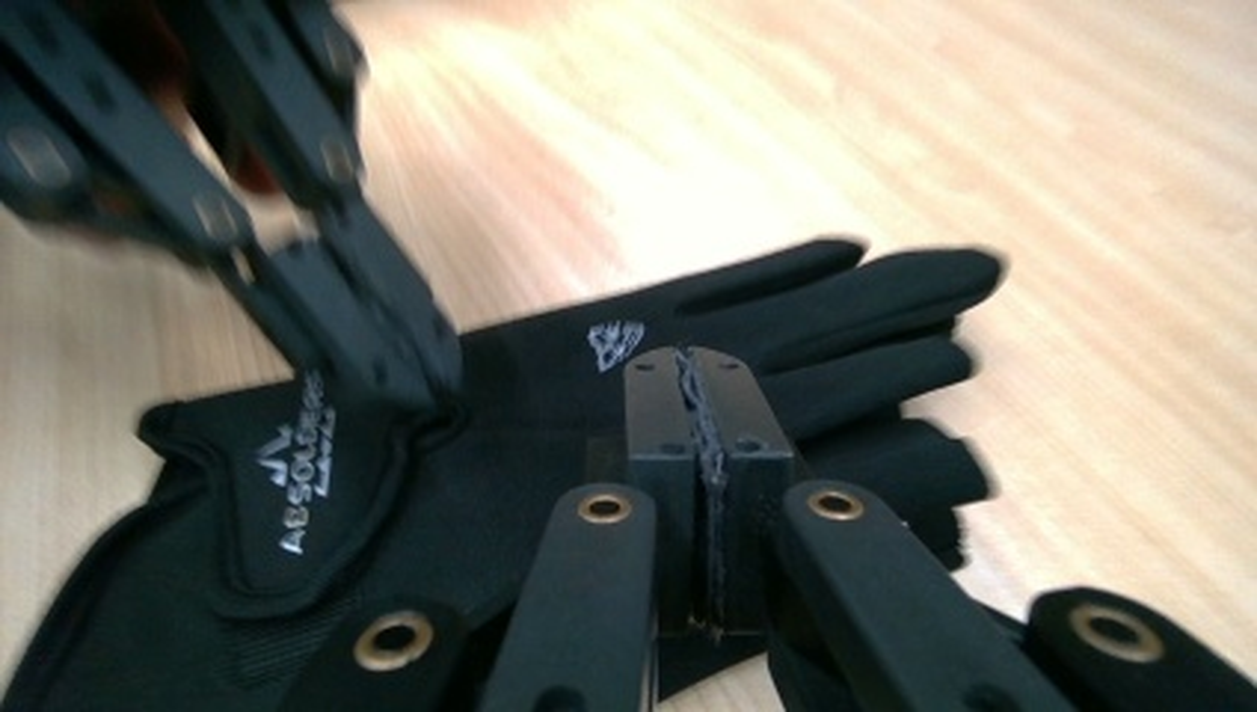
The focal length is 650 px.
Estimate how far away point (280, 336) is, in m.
0.13
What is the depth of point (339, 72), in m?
0.13
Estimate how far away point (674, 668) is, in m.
0.13
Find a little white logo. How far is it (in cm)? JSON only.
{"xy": [294, 458], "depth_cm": 16.3}
